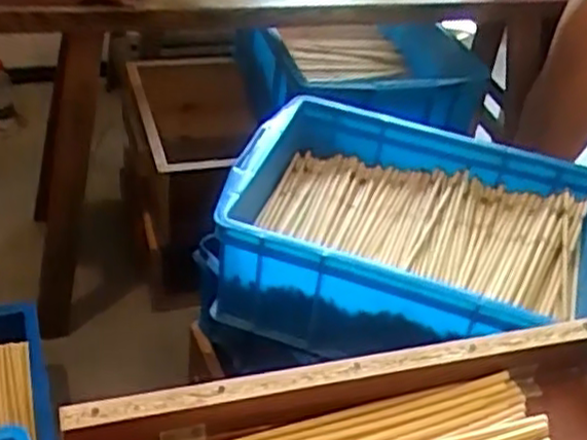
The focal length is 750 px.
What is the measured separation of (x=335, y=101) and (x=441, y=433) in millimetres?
538

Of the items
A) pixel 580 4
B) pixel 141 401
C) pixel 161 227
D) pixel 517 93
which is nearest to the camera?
pixel 141 401

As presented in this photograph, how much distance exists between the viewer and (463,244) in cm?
89.3

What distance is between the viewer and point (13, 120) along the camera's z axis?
1476 mm

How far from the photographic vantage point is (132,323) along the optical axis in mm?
1214

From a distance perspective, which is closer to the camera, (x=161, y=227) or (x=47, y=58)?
(x=161, y=227)

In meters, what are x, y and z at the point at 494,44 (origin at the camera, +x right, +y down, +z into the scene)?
(0.344, -0.300, 1.290)

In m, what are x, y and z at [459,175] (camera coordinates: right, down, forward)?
(0.207, -0.056, 0.942)

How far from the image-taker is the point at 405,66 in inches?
51.89

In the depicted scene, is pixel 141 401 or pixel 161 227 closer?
pixel 141 401

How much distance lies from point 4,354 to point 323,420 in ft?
1.96

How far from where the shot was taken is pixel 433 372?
52.1 centimetres

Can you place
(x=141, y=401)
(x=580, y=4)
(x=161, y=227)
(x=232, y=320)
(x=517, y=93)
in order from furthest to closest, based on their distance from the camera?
(x=517, y=93) → (x=161, y=227) → (x=580, y=4) → (x=232, y=320) → (x=141, y=401)

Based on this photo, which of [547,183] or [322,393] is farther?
[547,183]

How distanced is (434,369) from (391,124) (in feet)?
1.62

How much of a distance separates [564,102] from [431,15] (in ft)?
0.84

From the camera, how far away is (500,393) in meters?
0.53

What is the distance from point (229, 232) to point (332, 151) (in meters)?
0.27

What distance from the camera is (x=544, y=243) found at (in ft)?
2.82

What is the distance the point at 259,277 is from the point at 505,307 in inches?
9.92

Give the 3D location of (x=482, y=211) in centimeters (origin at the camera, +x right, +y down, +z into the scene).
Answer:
(23.0, -1.1, 91.7)

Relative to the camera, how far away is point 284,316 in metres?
0.84

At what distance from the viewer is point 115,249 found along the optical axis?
1288 millimetres
